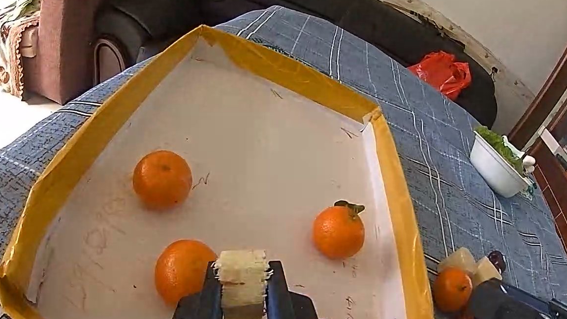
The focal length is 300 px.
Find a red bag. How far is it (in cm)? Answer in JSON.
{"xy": [450, 76], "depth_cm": 92.5}
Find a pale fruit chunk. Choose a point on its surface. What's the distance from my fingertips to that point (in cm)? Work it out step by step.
Where the fingertips would meet: at (244, 270), depth: about 13.1 cm
Pale fruit chunk: at (242, 273), depth: about 10.6 cm
Forward = object depth - fingertip depth = 10.6 - 13.1 = -2.5 cm
Right of the fingertips: about -0.1 cm
Down from the fingertips: about -0.5 cm
Total distance = sqrt(forward^2 + right^2 + down^2) = sqrt((-2.5)^2 + (-0.1)^2 + (-0.5)^2) = 2.6 cm
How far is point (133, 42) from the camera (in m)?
1.09
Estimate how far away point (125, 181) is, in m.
0.19
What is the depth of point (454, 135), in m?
0.49
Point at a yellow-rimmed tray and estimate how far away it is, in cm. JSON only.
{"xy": [275, 141], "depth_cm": 27.1}
